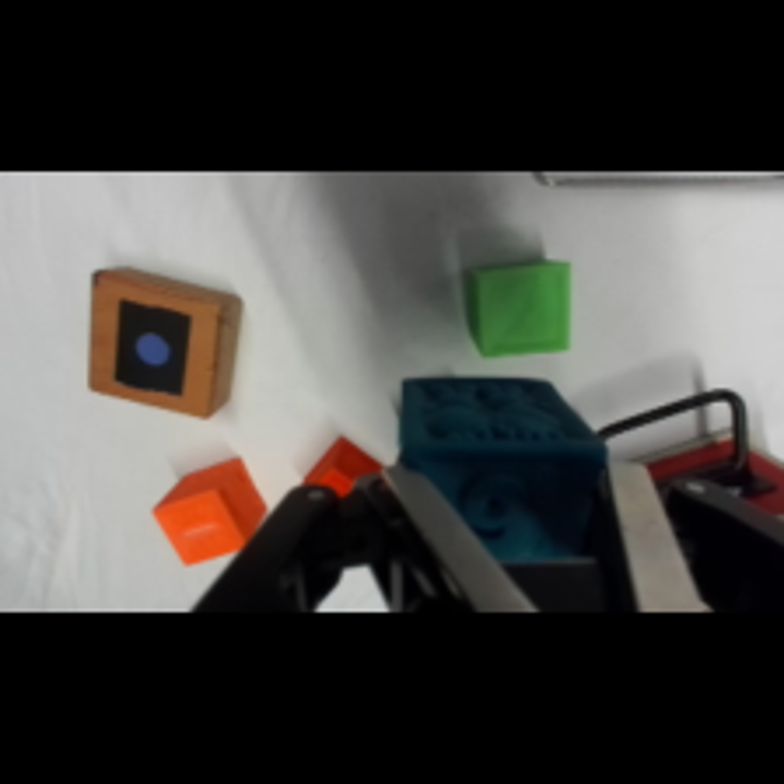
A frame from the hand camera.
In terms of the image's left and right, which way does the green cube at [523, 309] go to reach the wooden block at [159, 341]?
left

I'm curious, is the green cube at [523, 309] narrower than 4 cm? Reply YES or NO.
NO

